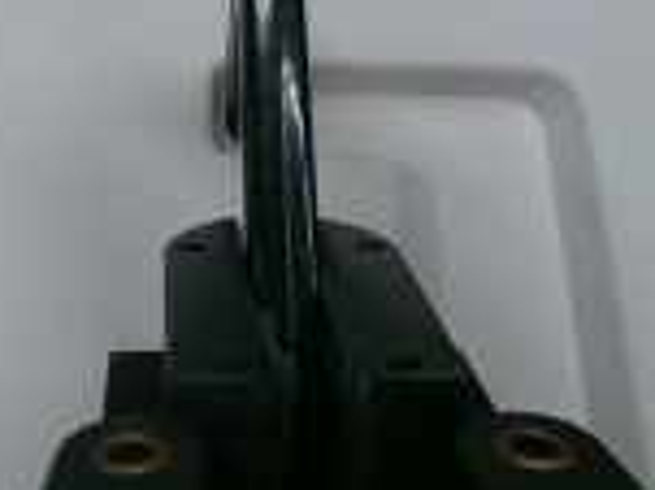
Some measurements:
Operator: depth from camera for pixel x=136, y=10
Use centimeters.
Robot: 15.4 cm
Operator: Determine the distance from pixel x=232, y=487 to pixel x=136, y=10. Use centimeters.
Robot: 10.1 cm
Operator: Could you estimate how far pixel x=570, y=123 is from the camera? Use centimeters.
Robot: 16.0 cm
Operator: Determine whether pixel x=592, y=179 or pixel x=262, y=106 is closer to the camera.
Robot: pixel x=262, y=106
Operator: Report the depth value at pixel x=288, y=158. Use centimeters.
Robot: 9.6 cm
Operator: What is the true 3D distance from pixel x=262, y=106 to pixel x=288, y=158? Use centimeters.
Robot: 0.7 cm
